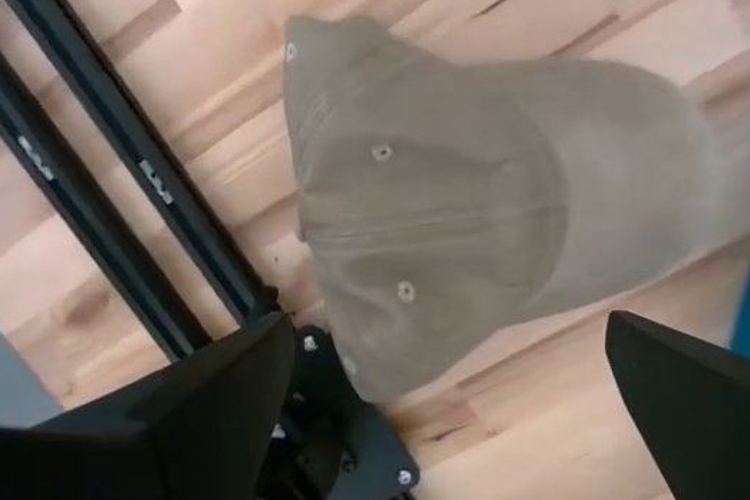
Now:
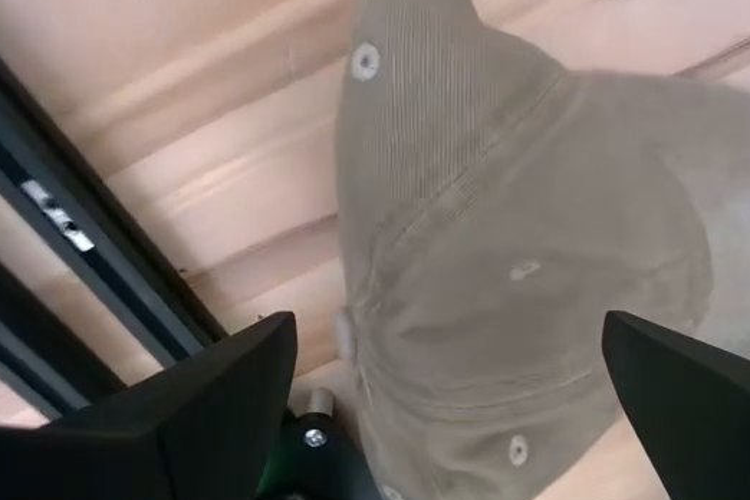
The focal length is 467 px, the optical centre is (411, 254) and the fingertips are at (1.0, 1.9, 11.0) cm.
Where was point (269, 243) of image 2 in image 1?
[277, 204]
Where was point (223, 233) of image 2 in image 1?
[251, 198]
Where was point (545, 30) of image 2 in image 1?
[442, 41]
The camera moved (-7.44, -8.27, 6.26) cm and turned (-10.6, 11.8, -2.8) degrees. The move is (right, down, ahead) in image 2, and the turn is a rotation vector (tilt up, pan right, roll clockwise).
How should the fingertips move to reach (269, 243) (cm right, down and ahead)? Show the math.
Same point in image 1: (277, 204)
Lens distortion: small
With the camera's turn undone = (277, 204) rotated by (10.6, -11.8, 2.8) degrees = (161, 95)
Disparity in y = 95 - 243 = -148 px
Pixels from centre = 95 - 254 = -159 px
Depth = (focal length * move down - pixels from centre * move ahead) / disparity = (467 * (-8.27) - (-159) * 6.26) / (-148) = (-3862.09 - (-995.34)) / (-148) = -2866.75 / (-148) = 19.4 cm
Right of the camera = (x - centre x) * depth / focal length = (269 - 411) * 19.4 / 467 = -5.9 cm
Down from the camera = (y - centre y) * depth / focal length = (243 - 254) * 19.4 / 467 = -0.5 cm
From the fingertips = (right, down, depth) - fingertips = (-5.9, -0.5, 19.4) - (1.0, 1.9, 11.0) = (-6.9, -2.4, 8.4) cm
Between the fingers? no
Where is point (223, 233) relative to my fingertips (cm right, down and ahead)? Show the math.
Same point in image 1: (251, 198)
Lens distortion: small
With the camera's turn undone = (251, 198) rotated by (10.6, -11.8, 2.8) degrees = (129, 85)
Disparity in y = 85 - 233 = -148 px
Pixels from centre = 85 - 254 = -169 px
Depth = (focal length * move down - pixels from centre * move ahead) / disparity = (467 * (-8.27) - (-169) * 6.26) / (-148) = (-3862.09 - (-1057.94)) / (-148) = -2804.15 / (-148) = 18.9 cm
Right of the camera = (x - centre x) * depth / focal length = (223 - 411) * 18.9 / 467 = -7.6 cm
Down from the camera = (y - centre y) * depth / focal length = (233 - 254) * 18.9 / 467 = -0.8 cm
From the fingertips = (right, down, depth) - fingertips = (-7.6, -0.8, 18.9) - (1.0, 1.9, 11.0) = (-8.6, -2.7, 7.9) cm
Between the fingers? no
